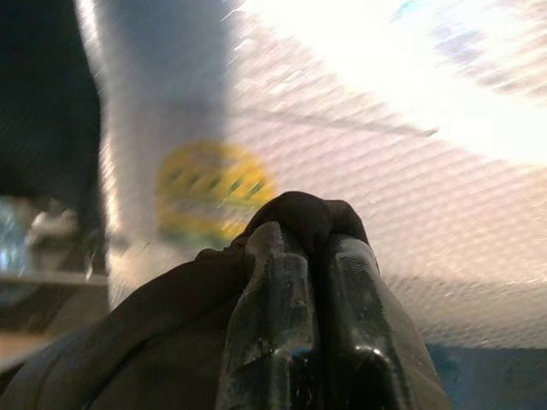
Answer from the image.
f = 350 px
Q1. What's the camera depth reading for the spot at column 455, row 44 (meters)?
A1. roughly 0.185 m

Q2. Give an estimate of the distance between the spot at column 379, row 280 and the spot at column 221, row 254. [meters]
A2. roughly 0.052 m

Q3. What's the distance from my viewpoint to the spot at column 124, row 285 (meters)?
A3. roughly 0.278 m

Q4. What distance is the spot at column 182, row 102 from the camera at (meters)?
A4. roughly 0.197 m

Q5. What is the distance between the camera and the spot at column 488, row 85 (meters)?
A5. roughly 0.193 m

